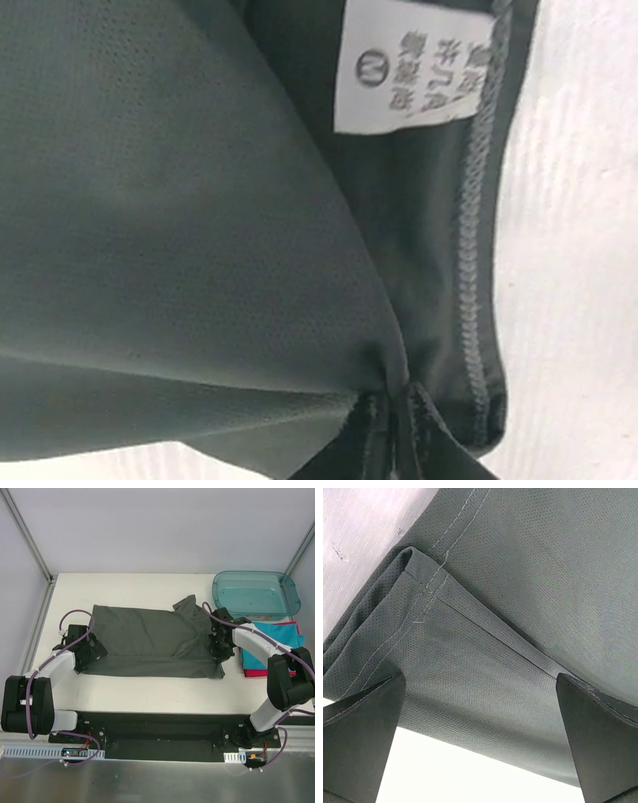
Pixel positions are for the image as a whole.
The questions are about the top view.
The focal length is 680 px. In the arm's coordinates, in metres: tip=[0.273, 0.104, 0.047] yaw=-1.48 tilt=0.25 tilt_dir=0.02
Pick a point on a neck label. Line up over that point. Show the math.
Neck label: at (415, 65)
Where the gripper would land: (392, 346)
Offset right in the picture ≈ 0.005 m
Offset up in the picture ≈ 0.064 m
Picture right, in the arm's axes = (cos(yaw), sin(yaw)) = (cos(-1.48), sin(-1.48)) = (0.091, -0.996)
Picture up, in the arm's axes = (-sin(yaw), cos(yaw)) = (0.996, 0.091)
Move = offset right * picture right + offset up * picture up = 0.005 * (0.091, -0.996) + 0.064 * (0.996, 0.091) = (0.064, 0.001) m
Goal = tip + move = (0.273, 0.104) + (0.064, 0.001) = (0.337, 0.105) m
Length of the move = sqrt(0.064^2 + 0.001^2) = 0.064 m
Lined up already (within 0.02 m)? 0.064 >= 0.02, so no
